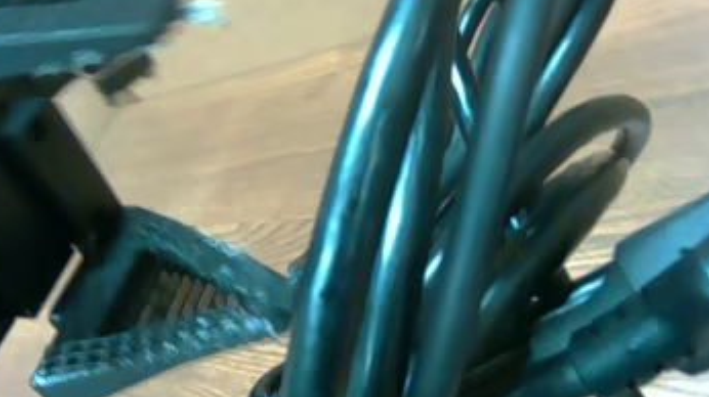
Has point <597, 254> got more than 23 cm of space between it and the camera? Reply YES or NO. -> YES
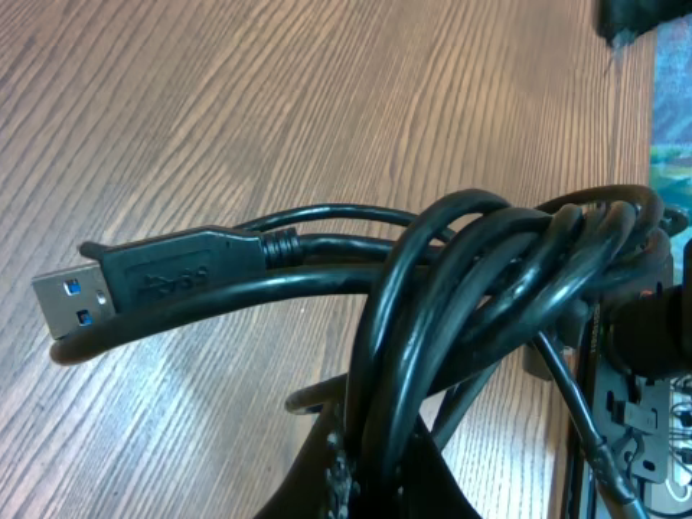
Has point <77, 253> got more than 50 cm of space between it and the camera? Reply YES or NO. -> NO
